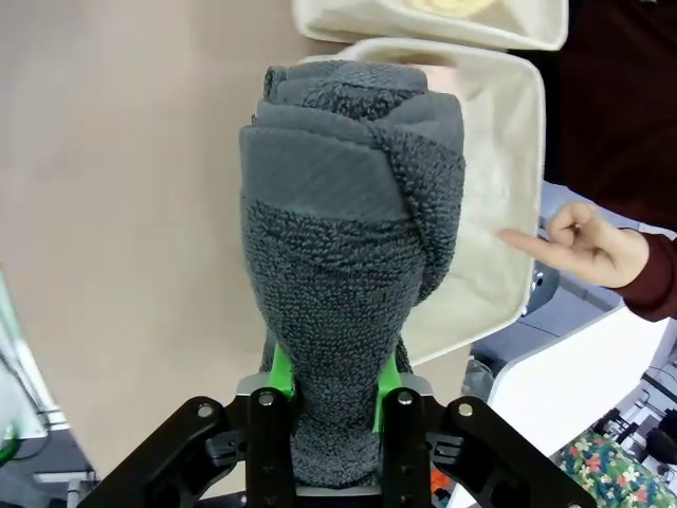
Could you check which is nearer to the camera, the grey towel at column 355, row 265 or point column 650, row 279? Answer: the grey towel at column 355, row 265
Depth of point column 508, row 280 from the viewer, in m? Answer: 0.413 metres
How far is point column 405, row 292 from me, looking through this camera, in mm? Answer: 104 millimetres
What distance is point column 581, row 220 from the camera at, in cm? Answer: 30.3 centimetres
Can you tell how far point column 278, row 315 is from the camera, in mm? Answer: 105 millimetres
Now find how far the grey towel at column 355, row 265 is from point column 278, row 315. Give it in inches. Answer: 1.1 inches
